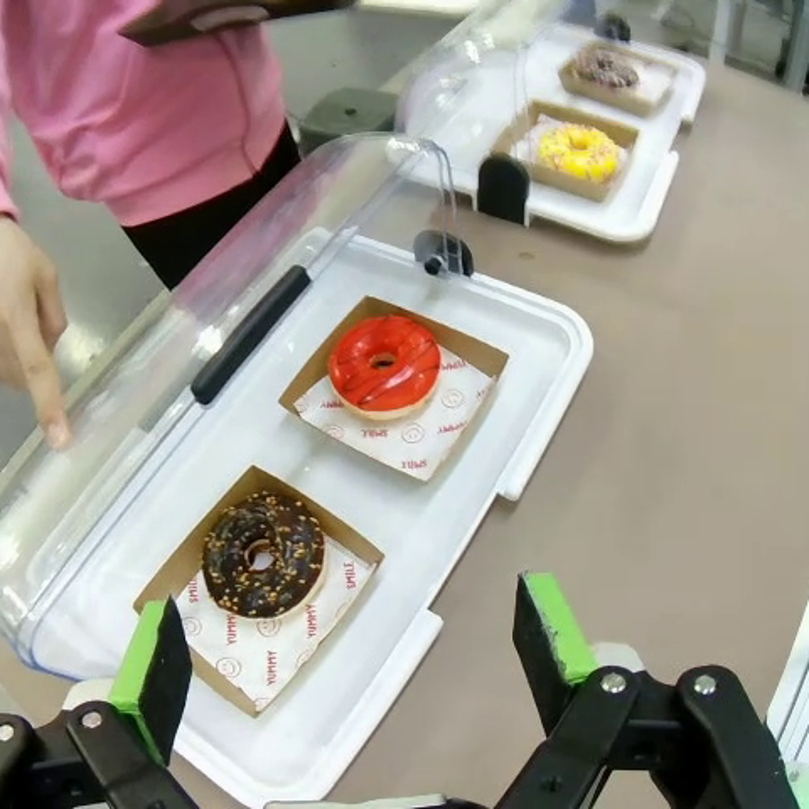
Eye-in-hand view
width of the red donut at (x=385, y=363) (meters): 0.09
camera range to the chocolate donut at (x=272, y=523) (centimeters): 43
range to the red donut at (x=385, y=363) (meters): 0.49
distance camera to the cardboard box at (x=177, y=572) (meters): 0.44
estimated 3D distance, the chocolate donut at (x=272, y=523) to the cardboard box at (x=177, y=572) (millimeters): 87
